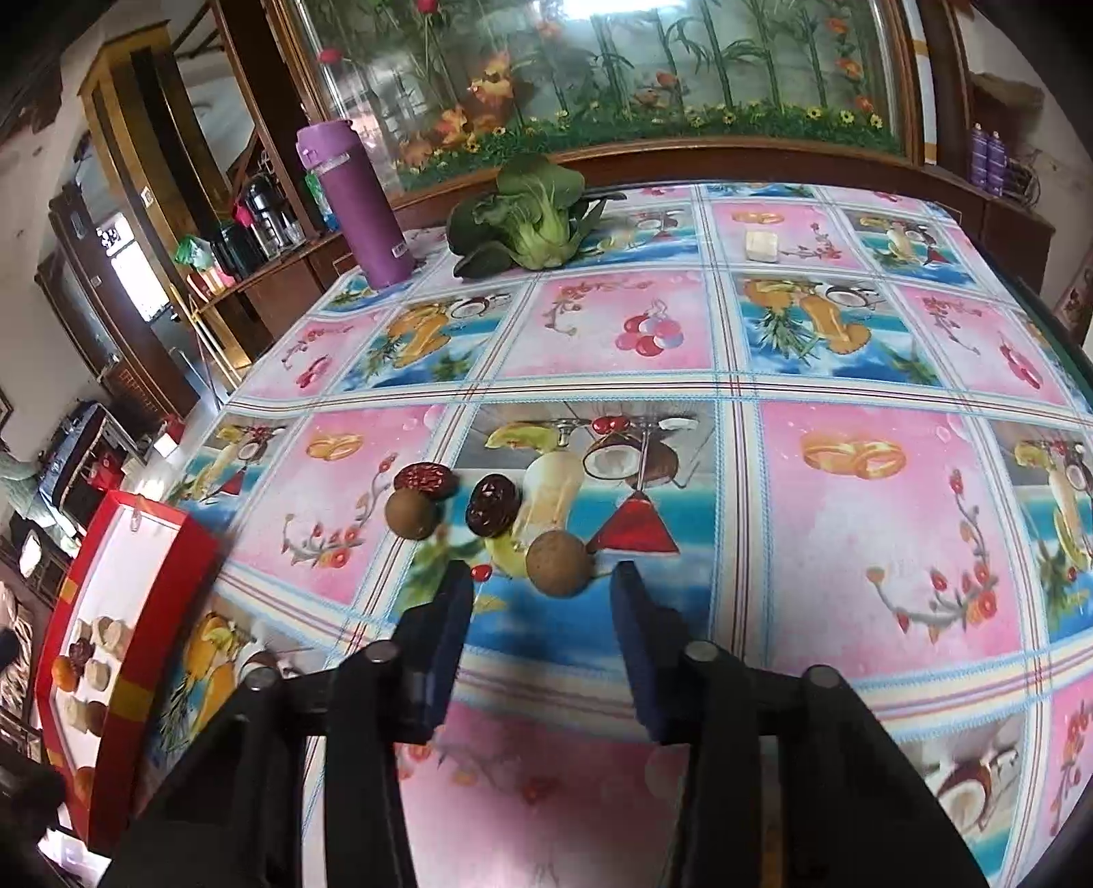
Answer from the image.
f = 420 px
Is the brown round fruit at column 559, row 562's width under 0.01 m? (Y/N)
N
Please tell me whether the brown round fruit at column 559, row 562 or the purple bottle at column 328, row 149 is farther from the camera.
the purple bottle
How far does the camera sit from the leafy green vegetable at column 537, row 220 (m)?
0.297 m
